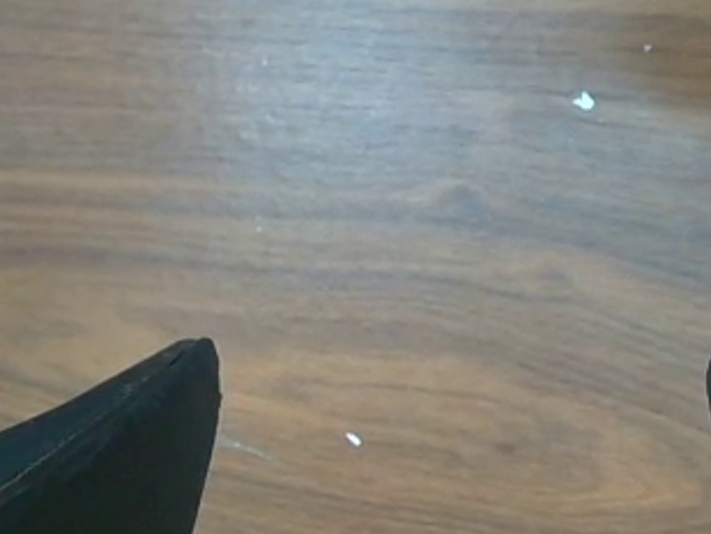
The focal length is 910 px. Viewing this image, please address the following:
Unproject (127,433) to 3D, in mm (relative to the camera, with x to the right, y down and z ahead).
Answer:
(-27, 20, 115)

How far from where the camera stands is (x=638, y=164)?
22.8 centimetres

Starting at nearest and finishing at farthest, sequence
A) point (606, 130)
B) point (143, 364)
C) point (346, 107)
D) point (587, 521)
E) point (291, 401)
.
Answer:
point (143, 364) → point (606, 130) → point (346, 107) → point (587, 521) → point (291, 401)

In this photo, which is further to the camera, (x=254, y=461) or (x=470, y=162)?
(x=254, y=461)

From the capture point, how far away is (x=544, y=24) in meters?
0.222

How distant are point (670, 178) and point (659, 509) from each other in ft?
0.358

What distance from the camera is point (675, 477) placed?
0.265m

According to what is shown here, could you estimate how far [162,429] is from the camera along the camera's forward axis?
12.7 centimetres

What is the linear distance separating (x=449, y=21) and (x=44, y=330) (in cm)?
19.4

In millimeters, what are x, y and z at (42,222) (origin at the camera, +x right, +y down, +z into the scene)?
(-104, -15, 318)

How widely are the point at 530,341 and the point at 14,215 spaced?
0.180m

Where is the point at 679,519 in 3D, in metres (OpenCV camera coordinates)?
(0.100, 0.078, 0.270)

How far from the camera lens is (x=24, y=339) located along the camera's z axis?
1.138 ft

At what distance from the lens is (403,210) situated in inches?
10.28

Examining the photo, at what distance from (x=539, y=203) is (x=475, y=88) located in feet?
0.118

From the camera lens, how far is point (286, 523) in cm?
33.8

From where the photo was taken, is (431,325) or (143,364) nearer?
(143,364)

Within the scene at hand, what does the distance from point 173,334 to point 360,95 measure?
4.54 inches

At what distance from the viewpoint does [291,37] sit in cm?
25.1

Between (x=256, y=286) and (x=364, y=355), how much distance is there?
41mm

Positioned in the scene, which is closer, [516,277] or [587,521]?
[516,277]

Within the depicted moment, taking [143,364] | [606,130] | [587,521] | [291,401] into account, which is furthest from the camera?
[291,401]

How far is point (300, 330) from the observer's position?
0.968 feet
